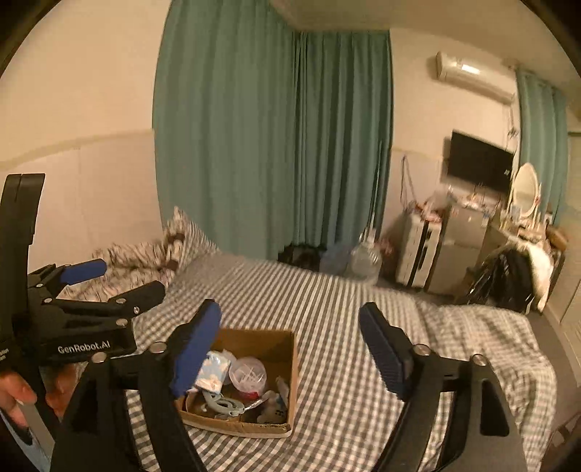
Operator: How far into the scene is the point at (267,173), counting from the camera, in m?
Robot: 1.69 meters
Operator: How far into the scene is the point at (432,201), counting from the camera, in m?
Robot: 1.71 meters
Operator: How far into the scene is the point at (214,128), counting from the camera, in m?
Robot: 1.04 meters
